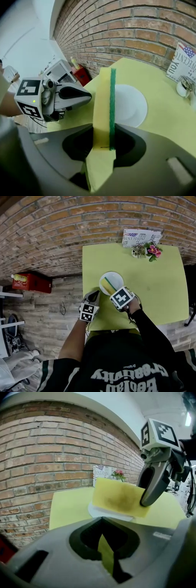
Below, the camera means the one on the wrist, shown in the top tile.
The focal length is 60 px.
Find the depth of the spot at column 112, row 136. The camera is 7.8 cm from the spot at column 112, row 136.
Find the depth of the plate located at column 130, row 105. The camera is 15.8 cm from the plate located at column 130, row 105.
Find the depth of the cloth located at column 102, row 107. The camera is 9.6 cm from the cloth located at column 102, row 107.
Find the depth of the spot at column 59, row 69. The camera is 184.9 cm from the spot at column 59, row 69.
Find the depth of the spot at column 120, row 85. The camera is 20.0 cm from the spot at column 120, row 85.
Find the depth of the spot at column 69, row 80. The camera is 190.8 cm from the spot at column 69, row 80.
